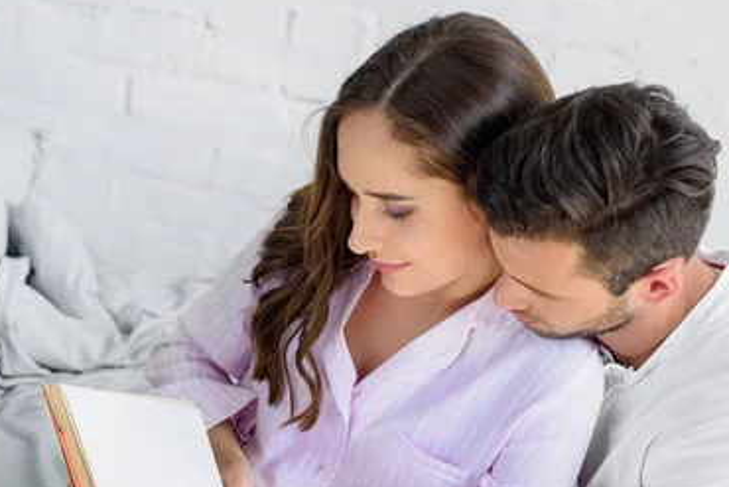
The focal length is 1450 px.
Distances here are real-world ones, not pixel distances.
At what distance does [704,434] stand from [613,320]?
0.45 feet

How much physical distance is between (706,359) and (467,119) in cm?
33

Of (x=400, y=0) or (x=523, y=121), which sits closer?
(x=523, y=121)

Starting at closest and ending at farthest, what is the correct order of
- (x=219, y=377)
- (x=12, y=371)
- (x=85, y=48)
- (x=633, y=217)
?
(x=633, y=217) < (x=219, y=377) < (x=12, y=371) < (x=85, y=48)

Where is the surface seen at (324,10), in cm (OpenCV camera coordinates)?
(-7, -39, 246)

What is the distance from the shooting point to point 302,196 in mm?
1598

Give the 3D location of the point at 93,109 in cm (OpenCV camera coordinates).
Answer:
(-48, -24, 255)

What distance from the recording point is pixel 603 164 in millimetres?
1303

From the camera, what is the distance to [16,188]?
238cm

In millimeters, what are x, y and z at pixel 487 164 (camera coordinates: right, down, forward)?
(115, -74, 1363)

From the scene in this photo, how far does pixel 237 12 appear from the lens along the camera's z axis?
2.47 meters

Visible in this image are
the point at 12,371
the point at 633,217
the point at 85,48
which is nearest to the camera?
the point at 633,217

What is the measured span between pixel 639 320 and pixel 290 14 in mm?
1187

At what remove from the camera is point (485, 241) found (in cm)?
147

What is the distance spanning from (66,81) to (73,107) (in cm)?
5

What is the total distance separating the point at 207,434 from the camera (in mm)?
1604

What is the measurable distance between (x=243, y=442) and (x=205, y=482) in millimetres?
224

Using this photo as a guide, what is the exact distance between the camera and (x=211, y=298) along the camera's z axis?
5.56ft

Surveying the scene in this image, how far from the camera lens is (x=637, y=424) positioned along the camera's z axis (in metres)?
1.45

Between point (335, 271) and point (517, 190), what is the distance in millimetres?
307

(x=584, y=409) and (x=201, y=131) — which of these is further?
(x=201, y=131)

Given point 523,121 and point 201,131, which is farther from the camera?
point 201,131

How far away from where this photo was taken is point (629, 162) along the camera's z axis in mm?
1308
